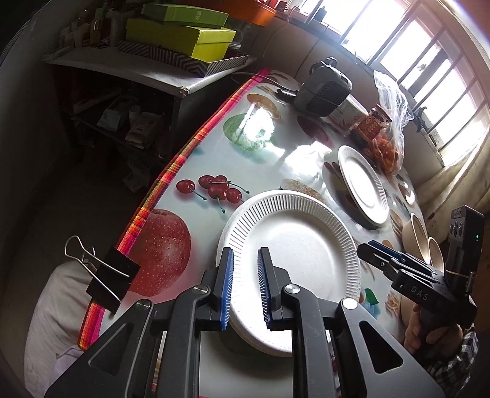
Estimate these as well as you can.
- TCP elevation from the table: 1.6 inches
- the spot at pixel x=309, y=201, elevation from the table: 0.7 inches
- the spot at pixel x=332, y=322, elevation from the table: 4.0 inches
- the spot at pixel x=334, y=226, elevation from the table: 0.6 inches
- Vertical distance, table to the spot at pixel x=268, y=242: 0.0 inches
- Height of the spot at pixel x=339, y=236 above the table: 0.6 inches
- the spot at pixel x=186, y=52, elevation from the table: 1.4 inches
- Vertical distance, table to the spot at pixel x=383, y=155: 1.2 inches
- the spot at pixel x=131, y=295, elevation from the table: 0.0 inches
